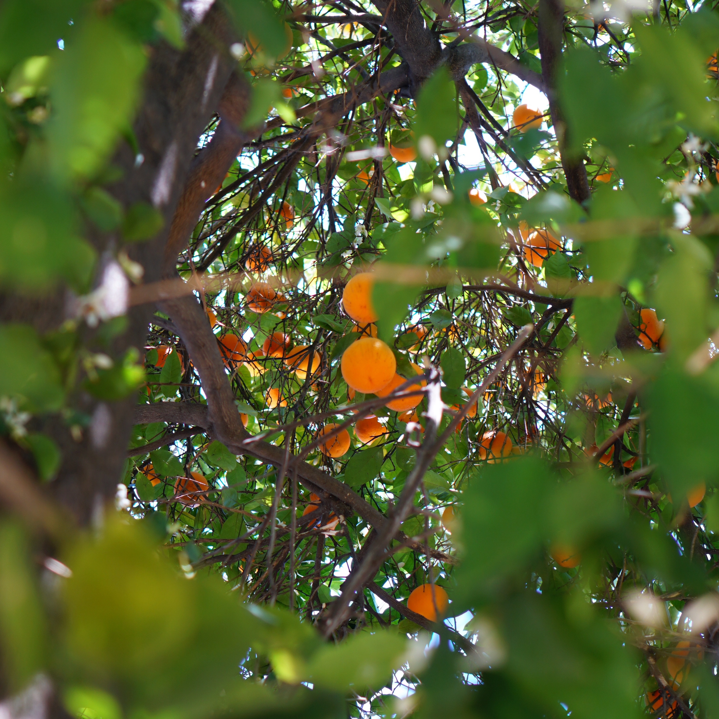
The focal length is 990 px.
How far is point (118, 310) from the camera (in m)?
0.643
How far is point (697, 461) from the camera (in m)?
0.549
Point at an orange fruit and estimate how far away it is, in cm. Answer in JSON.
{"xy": [368, 365], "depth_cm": 125.4}
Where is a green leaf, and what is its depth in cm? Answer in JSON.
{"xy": [93, 95], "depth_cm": 51.2}
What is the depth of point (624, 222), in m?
0.610
